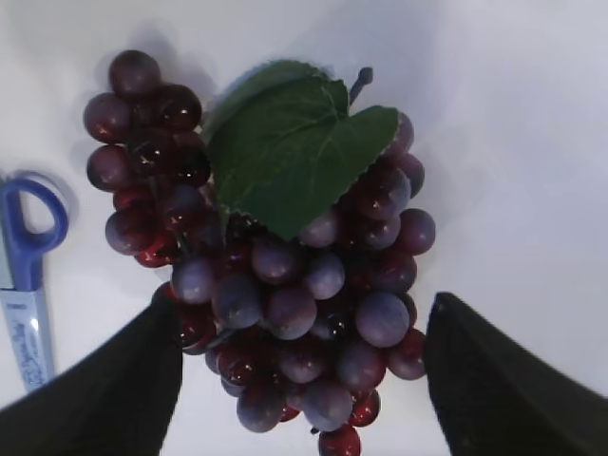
Looking at this photo, what's the depth of the grape at x=381, y=317? Don't use digits.

sixteen centimetres

How far are the tips of the gripper jaws from the green leaf at x=290, y=152? Don't use digits.

five centimetres

I'm trying to aim at the grape at x=381, y=317 — tell me the sideways and up/down shift. Don't use digits.

three centimetres right and three centimetres down

